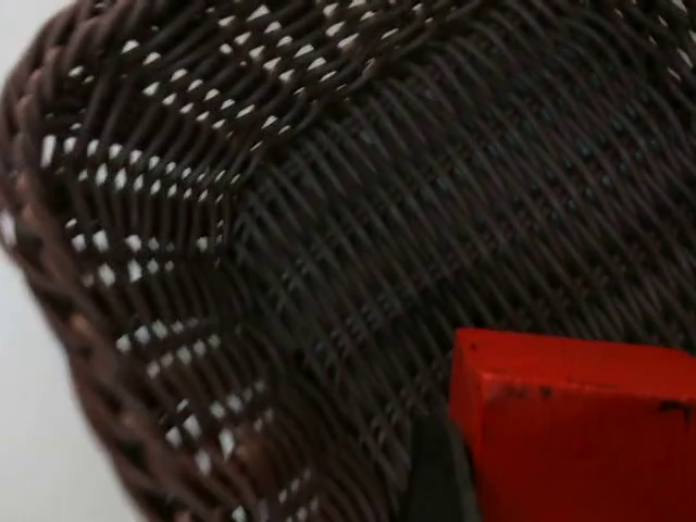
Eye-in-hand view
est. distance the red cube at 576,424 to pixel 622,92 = 0.109 meters
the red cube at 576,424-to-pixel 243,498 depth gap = 0.038 meters
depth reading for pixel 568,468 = 0.101 meters
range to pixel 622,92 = 0.175 meters
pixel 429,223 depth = 0.178 meters
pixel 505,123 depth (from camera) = 0.178 meters
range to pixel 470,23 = 0.181 meters
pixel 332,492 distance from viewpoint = 0.163 meters
